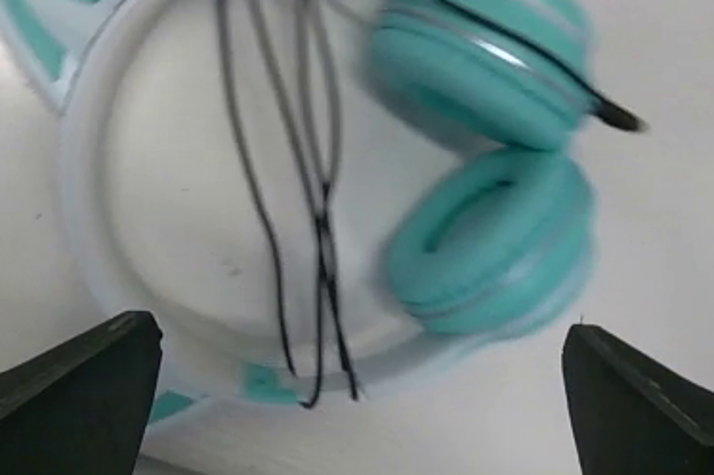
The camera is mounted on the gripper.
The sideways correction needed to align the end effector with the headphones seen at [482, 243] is 1.5in right.
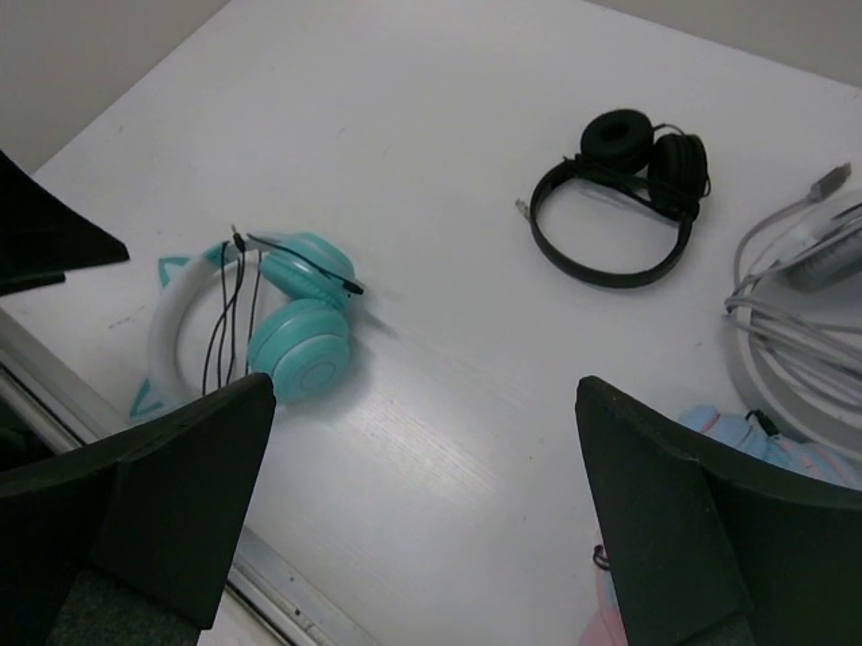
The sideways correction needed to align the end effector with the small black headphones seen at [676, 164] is 8.2in right.
